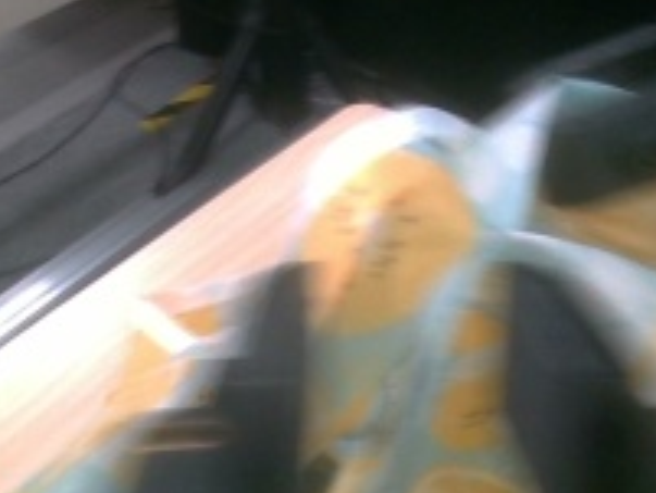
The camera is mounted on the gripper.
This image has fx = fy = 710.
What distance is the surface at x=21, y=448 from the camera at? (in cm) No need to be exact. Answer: It's about 39 centimeters away.
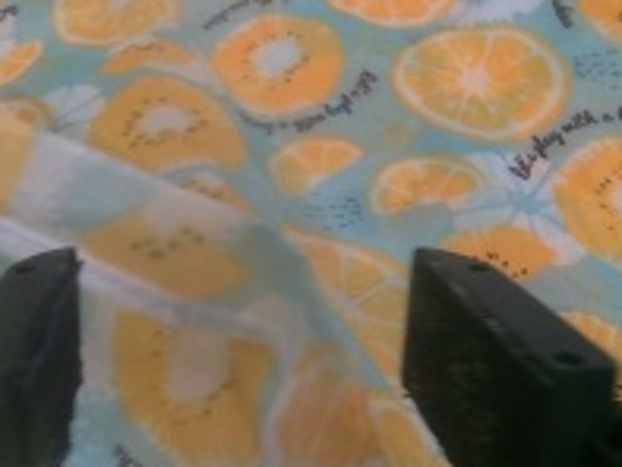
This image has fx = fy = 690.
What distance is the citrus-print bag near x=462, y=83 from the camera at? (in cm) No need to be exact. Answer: It's about 24 centimeters away.
